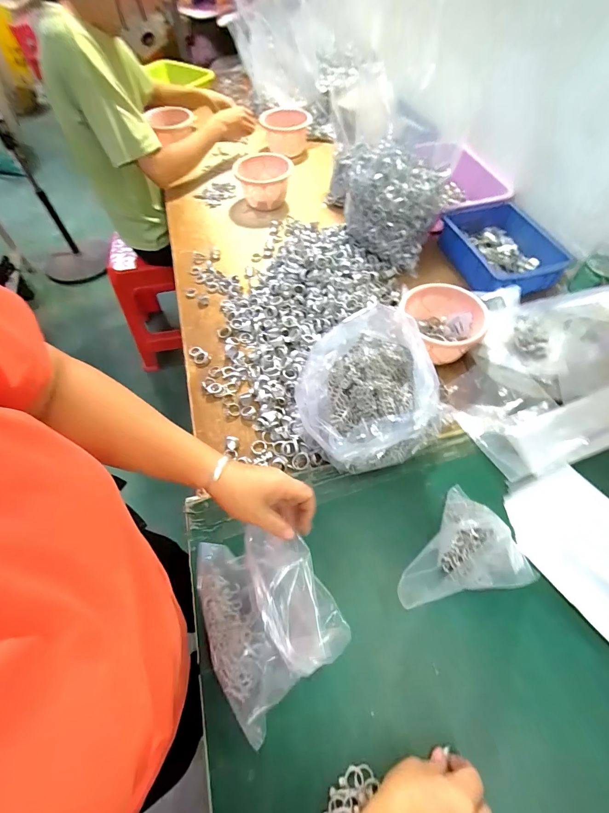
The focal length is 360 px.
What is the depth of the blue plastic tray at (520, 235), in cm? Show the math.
Edges: (443, 253), (568, 253)
Physical span ≈ 27.6 cm
Span in the image = 568 - 443 = 125 px
Distance from the camera = focal length * physical span / span in the image = 360 * 27.6 / 125 = 79.5 cm
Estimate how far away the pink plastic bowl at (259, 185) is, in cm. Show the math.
Edges: (263, 152), (263, 212)
Physical span ≈ 16.0 cm
Span in the image = 212 - 152 = 60 px
Distance from the camera = focal length * physical span / span in the image = 360 * 16.0 / 60 = 96.0 cm
